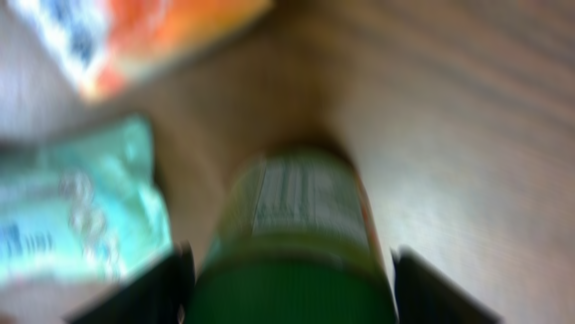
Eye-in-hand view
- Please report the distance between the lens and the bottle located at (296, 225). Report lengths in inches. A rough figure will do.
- I'd estimate 3 inches.
